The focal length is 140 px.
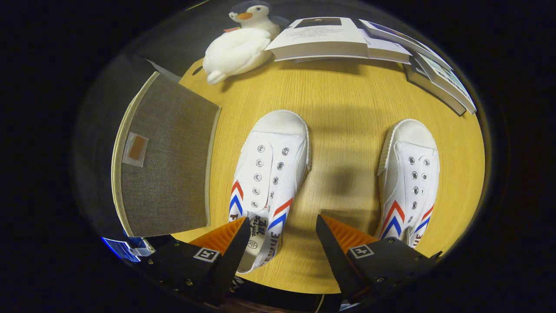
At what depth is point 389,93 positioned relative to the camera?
148mm

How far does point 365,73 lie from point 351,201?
0.770 ft

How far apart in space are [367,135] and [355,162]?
0.146ft

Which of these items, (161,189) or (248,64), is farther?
(248,64)

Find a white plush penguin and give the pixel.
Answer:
[239, 45]

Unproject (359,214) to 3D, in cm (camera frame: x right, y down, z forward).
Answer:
(9.5, 7.4, 14.4)

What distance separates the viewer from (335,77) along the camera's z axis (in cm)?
18.1

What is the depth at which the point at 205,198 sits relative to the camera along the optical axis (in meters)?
0.230

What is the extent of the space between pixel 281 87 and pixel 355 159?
175 mm

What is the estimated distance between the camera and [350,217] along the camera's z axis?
5.82 inches

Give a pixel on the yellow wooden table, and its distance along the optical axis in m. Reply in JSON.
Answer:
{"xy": [343, 100], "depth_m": 0.172}

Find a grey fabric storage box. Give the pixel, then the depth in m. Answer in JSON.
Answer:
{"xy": [167, 161], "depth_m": 0.155}

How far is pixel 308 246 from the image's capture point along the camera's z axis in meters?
0.159

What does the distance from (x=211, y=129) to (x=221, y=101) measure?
8.1cm

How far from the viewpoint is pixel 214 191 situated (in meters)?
0.230

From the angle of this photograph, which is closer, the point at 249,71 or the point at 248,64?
the point at 248,64

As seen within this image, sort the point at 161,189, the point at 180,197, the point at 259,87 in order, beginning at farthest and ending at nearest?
the point at 259,87
the point at 180,197
the point at 161,189

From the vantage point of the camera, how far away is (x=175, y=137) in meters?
0.167

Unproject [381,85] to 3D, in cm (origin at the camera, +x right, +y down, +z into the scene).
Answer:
(15.9, -14.2, 15.4)

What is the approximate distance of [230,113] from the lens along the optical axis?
9.44 inches
